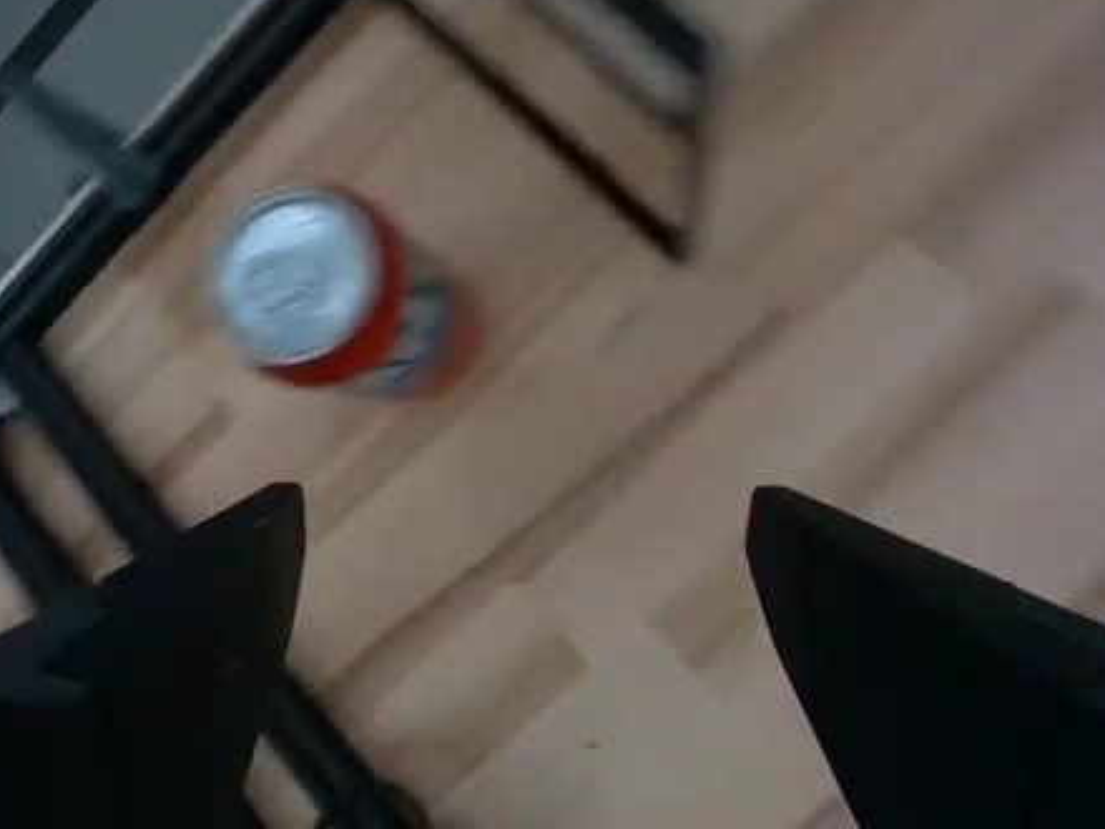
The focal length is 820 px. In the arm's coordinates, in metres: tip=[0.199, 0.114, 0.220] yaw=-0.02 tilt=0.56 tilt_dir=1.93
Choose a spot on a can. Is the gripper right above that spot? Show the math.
Can: pixel (335, 297)
Spot straight below the gripper: (618, 523)
Offset right in the image ≈ -0.072 m
Offset up in the image ≈ 0.066 m
Image right, in the arm's axes = (cos(yaw), sin(yaw)) = (cos(-0.02), sin(-0.02)) = (1.000, -0.020)
Image up, in the arm's axes = (-sin(yaw), cos(yaw)) = (0.020, 1.000)
Move = offset right * image right + offset up * image up = -0.072 * (1.000, -0.020) + 0.066 * (0.020, 1.000) = (-0.071, 0.067) m
Target = tip + move = (0.199, 0.114) + (-0.071, 0.067) = (0.128, 0.181) m
Length of the move = sqrt((-0.071)^2 + 0.067^2) = 0.098 m
Lined up (within 0.02 m)? 0.098 >= 0.02, so no
